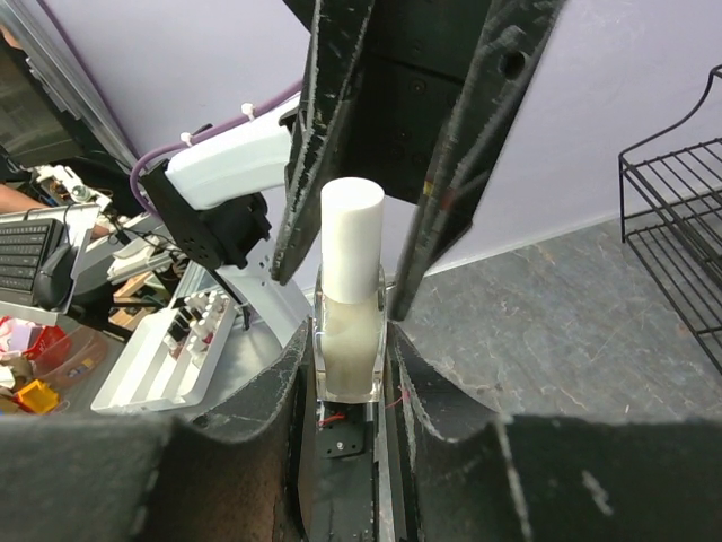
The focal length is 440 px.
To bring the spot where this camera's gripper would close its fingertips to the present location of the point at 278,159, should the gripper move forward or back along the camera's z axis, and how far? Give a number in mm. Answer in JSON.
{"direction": "forward", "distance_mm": 225}

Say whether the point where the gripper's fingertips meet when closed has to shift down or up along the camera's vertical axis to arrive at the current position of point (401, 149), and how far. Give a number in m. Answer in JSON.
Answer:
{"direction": "up", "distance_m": 0.070}

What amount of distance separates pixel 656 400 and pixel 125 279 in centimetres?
147.8

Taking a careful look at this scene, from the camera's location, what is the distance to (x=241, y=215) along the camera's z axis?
0.50 meters

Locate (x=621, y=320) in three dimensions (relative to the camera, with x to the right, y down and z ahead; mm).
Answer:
(378, 70, 631)

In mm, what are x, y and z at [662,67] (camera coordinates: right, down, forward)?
(473, -318, 679)

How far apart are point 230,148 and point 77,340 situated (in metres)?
3.11

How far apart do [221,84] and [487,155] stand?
27.17 inches

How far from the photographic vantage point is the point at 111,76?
0.71 meters

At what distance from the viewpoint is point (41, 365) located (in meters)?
2.70

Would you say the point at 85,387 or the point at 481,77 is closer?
the point at 481,77

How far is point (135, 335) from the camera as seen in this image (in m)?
1.06

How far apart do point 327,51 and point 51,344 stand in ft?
11.17

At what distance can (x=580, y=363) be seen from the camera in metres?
0.61

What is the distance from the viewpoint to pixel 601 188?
32.12 inches

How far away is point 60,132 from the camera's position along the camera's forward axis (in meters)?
0.63

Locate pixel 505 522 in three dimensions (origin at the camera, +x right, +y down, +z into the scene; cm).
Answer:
(1.7, 3.0, 5.2)

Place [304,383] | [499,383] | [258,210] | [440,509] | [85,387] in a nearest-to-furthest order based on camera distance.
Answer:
[440,509]
[304,383]
[258,210]
[499,383]
[85,387]

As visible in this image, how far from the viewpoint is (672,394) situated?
0.53 meters

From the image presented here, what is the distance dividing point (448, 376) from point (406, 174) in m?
0.55

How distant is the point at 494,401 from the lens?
0.62m

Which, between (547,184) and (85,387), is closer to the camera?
(547,184)

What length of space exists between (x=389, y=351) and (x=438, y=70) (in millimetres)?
103

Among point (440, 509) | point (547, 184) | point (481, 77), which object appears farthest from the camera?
point (547, 184)

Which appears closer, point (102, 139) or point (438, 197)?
point (438, 197)

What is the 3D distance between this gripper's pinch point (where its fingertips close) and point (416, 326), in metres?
0.65

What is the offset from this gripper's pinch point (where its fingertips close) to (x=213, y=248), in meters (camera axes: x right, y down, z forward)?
(-0.159, -0.046, 0.338)
